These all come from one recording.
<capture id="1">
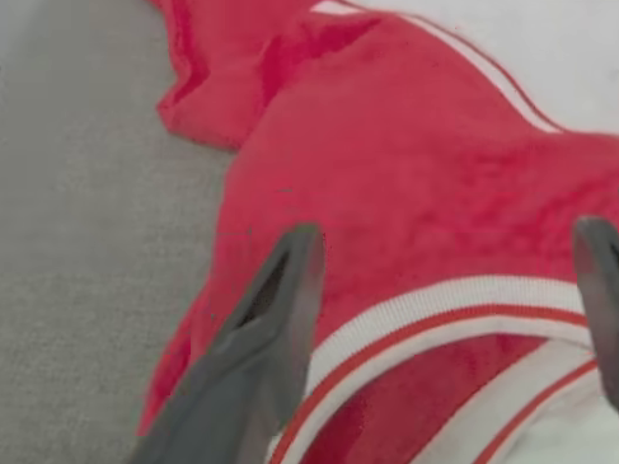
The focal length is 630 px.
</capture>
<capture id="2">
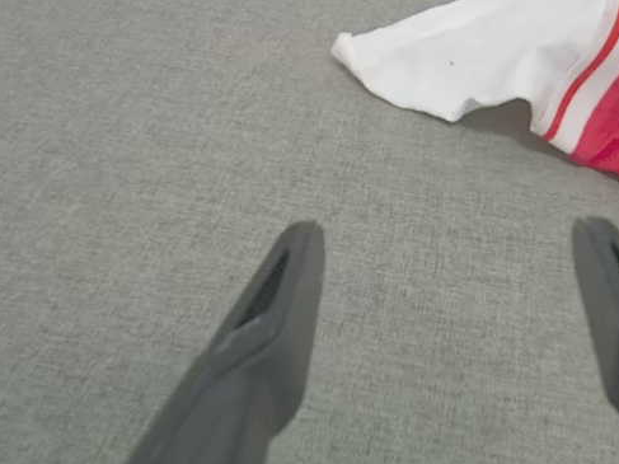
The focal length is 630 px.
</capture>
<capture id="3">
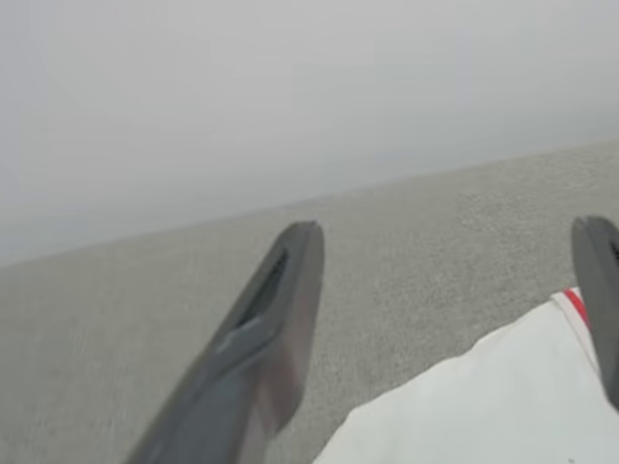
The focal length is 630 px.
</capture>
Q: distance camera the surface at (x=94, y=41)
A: Seen from the camera, the surface at (x=94, y=41) lies at a depth of 0.454 metres.
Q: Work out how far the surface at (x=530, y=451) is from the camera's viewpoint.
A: The camera depth at the surface at (x=530, y=451) is 0.228 metres.
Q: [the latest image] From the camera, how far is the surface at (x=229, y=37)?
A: The surface at (x=229, y=37) has a depth from the camera of 0.459 metres.
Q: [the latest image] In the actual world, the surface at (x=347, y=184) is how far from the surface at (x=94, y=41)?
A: Going straight from the surface at (x=347, y=184) to the surface at (x=94, y=41) covers 0.215 metres.
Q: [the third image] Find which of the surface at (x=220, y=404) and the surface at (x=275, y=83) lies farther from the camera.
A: Given the surface at (x=220, y=404) and the surface at (x=275, y=83), the farther one from the lens is the surface at (x=275, y=83).
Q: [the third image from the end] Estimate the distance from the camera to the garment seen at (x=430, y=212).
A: The garment seen at (x=430, y=212) has a depth from the camera of 0.178 metres.
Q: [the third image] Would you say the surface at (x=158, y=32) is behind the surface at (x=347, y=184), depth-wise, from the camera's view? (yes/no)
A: No
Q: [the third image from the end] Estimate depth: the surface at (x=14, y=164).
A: The camera sees the surface at (x=14, y=164) at a depth of 0.295 metres.
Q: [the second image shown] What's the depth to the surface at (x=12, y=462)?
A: The surface at (x=12, y=462) sits 0.176 metres from the camera.
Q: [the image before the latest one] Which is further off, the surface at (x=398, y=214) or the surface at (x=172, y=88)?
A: Ranking the surface at (x=398, y=214) and the surface at (x=172, y=88) by depth, the farther comes out as the surface at (x=172, y=88).
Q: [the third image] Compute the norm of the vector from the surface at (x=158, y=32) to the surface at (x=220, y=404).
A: Measured in 3D, the distance from the surface at (x=158, y=32) to the surface at (x=220, y=404) is 0.419 metres.
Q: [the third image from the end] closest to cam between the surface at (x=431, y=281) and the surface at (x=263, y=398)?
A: Looking at the surface at (x=431, y=281) and the surface at (x=263, y=398), what sits nearer the lens is the surface at (x=263, y=398).
